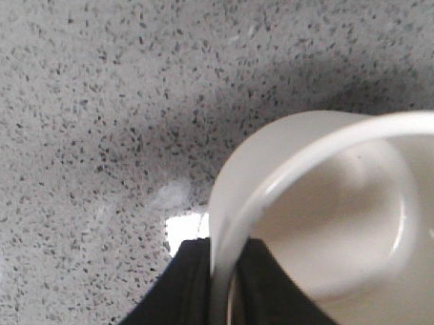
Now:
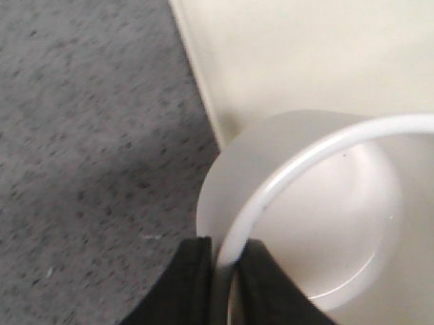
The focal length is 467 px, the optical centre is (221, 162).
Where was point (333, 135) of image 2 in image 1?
moved
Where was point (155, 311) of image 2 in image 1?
on the gripper
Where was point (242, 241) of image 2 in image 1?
moved
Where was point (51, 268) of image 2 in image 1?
[248, 30]
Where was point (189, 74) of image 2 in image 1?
out of view
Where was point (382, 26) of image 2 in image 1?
out of view
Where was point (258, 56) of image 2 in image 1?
out of view
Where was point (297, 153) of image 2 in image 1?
moved
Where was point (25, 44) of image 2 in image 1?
out of view
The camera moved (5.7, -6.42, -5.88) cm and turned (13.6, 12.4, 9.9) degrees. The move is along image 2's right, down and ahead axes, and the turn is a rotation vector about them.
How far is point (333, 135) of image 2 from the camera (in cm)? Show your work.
Same point in image 1: it moved, so can't triangulate
Depth ≈ 9.9 cm
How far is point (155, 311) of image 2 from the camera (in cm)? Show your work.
Same point in image 1: it moves with the camera, so can't triangulate
Depth ≈ 8.3 cm
